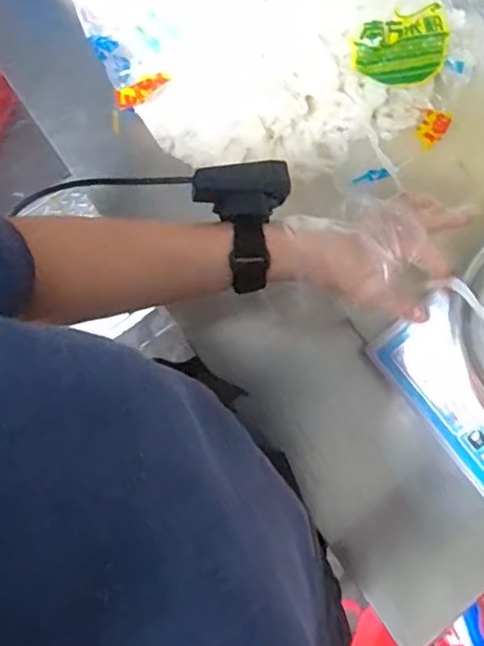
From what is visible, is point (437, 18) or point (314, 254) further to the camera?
point (437, 18)

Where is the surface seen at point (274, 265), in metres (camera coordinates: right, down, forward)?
(0.024, -0.042, 0.411)

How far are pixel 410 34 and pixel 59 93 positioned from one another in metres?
0.376

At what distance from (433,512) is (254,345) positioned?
28.6 centimetres

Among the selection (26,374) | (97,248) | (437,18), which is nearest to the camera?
(26,374)

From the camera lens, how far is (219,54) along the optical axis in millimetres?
530

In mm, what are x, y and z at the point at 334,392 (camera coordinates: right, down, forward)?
(119, 82, 756)

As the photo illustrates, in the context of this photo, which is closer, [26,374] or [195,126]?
[26,374]

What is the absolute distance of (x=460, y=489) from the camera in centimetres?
71.0

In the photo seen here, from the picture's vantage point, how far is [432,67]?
51.0 cm

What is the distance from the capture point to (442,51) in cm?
50.2

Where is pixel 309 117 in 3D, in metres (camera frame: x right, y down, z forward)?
(0.067, -0.203, 0.544)

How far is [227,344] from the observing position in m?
0.717

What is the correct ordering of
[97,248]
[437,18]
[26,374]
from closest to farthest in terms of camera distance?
[26,374] → [97,248] → [437,18]

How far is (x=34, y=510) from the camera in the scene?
0.666 feet

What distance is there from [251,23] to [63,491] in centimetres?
46.5

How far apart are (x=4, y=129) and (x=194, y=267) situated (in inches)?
51.97

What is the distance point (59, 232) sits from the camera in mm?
382

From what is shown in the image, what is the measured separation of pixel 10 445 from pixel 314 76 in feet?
1.484

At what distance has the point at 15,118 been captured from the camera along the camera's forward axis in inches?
58.63

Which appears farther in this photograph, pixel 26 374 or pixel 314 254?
pixel 314 254

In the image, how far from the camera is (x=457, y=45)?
0.541 metres

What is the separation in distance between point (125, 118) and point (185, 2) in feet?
0.465
